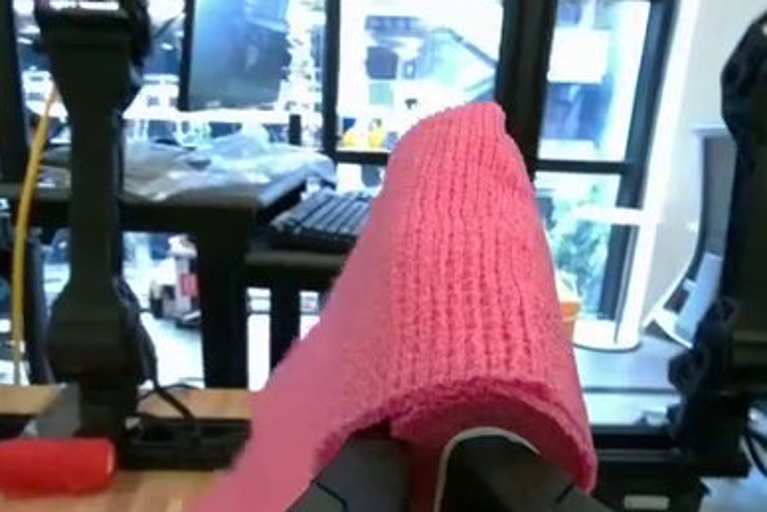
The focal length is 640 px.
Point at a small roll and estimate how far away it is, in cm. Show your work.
Position in the image: (34, 467)
Edge pixels: (49, 439), (49, 495)
Size in the image = 495 - 439 = 56 px
Actual size ≈ 5.1 cm
Depth = focal length * actual size / size in the image = 640 * 5.1 / 56 = 58.3 cm
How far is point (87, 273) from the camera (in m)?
0.574
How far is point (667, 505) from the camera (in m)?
0.653
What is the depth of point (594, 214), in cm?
338.8
